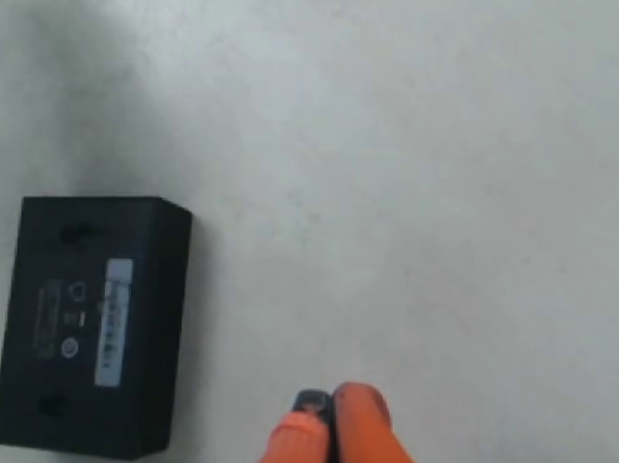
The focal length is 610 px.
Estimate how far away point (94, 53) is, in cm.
23.9
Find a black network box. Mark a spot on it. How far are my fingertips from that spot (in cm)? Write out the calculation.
Where the fingertips would meet: at (334, 433), depth ~ 12.0 cm
Black network box: at (90, 324), depth ~ 19.5 cm
Forward = object depth - fingertip depth = 19.5 - 12.0 = 7.5 cm
Right of the fingertips ~ -7.8 cm
Down from the fingertips ~ -1.5 cm
Distance = sqrt(forward**2 + right**2 + down**2) = sqrt(7.5**2 + (-7.8)**2 + (-1.5)**2) = 10.9 cm
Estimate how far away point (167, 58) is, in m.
0.23
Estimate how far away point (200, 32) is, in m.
0.23
